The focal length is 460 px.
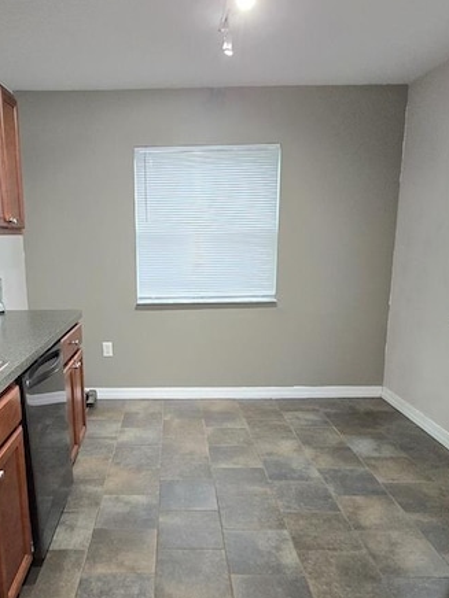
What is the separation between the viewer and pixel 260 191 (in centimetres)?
389

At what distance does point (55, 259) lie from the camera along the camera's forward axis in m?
3.71

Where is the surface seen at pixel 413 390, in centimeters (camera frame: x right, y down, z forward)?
(138, 71, 372)

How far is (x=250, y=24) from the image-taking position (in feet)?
8.63

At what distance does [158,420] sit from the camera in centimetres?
348

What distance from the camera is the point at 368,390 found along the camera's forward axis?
13.7 ft

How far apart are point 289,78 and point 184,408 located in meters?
2.62

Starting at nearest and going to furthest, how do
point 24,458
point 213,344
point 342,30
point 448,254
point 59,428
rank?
point 24,458 → point 59,428 → point 342,30 → point 448,254 → point 213,344

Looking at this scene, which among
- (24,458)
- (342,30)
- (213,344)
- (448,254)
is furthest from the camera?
(213,344)

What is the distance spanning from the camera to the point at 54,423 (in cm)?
204

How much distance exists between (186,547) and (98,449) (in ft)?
3.74

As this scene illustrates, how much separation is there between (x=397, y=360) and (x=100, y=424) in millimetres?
2425

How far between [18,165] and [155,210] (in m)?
1.21

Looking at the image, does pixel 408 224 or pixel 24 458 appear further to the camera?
pixel 408 224

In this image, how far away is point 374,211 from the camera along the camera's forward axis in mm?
4009

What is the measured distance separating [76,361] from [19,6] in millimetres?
1857

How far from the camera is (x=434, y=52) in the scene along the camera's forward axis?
3.29 m

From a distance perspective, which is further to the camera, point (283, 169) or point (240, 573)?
point (283, 169)

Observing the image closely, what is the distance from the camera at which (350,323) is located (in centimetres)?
412

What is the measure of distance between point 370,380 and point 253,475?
1.82 m

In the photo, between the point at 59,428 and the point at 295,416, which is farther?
the point at 295,416

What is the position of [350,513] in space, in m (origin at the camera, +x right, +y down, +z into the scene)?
(0.62, 1.11, 2.41)

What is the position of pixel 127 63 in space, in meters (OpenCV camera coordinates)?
(-0.67, -1.52, 3.10)
